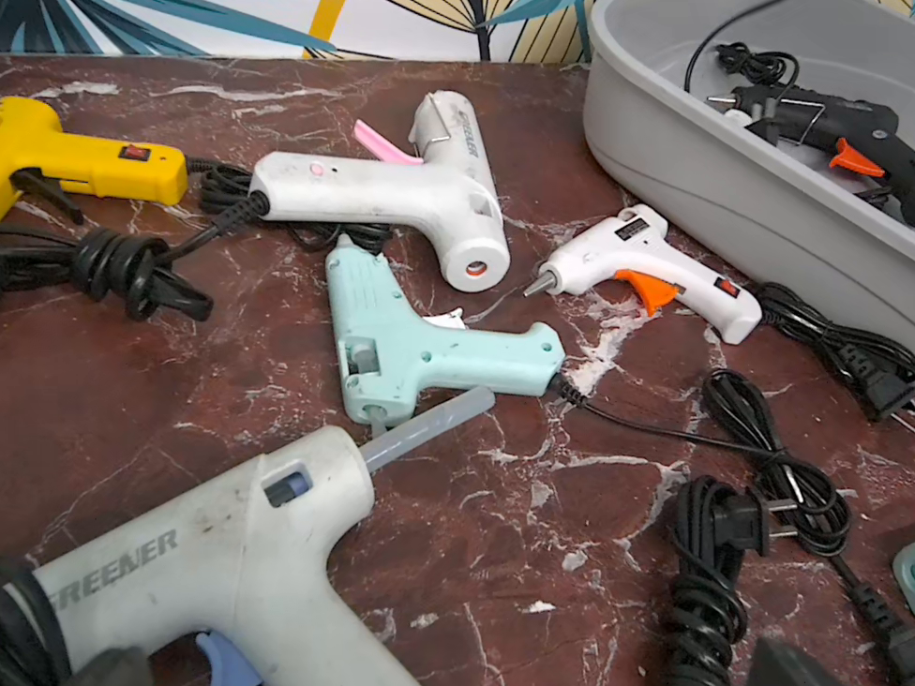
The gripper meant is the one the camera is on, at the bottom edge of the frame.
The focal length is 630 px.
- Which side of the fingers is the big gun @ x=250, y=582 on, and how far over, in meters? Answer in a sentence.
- Lining my fingers up with the big gun @ x=250, y=582 takes a sideways move of 0.068 m to the left.
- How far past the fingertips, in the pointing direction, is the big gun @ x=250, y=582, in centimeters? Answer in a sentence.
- Projected onto the approach axis, the distance from the fingertips to the big gun @ x=250, y=582 comes to 9.5 cm.
